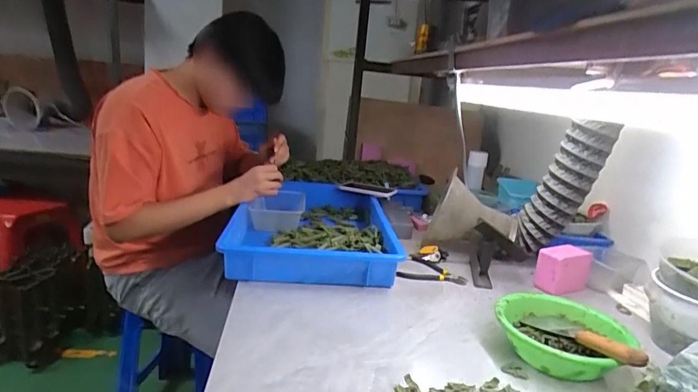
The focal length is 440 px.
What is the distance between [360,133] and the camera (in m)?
1.741

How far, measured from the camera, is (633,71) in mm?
545

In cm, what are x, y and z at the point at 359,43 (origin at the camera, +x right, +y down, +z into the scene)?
(3.3, -50.1, 143.8)

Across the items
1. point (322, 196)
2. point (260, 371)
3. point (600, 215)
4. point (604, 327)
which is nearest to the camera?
point (260, 371)

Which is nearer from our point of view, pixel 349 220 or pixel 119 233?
pixel 119 233

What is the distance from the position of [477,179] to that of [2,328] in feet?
6.351

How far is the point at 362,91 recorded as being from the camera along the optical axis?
63.07 inches

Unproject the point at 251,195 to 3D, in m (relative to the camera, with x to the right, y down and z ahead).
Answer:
(-0.249, -0.001, 1.121)

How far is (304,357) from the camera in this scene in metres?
0.643

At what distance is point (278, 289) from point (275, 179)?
375 mm

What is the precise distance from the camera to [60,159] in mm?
2114

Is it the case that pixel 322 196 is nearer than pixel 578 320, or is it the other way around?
pixel 578 320

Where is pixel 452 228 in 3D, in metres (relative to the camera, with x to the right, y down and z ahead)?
(0.255, 0.081, 1.084)

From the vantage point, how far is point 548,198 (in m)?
1.007

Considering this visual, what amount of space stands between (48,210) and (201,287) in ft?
4.675

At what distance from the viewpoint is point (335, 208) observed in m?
1.358

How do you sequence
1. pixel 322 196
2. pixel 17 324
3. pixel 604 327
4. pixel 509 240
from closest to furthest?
pixel 604 327, pixel 509 240, pixel 322 196, pixel 17 324

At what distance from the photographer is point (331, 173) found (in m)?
1.565

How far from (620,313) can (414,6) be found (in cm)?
130.4

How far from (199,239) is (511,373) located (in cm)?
81.5

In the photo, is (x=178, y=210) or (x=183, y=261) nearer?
(x=178, y=210)

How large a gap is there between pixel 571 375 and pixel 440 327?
21.2 centimetres

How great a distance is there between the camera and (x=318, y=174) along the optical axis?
1.524m
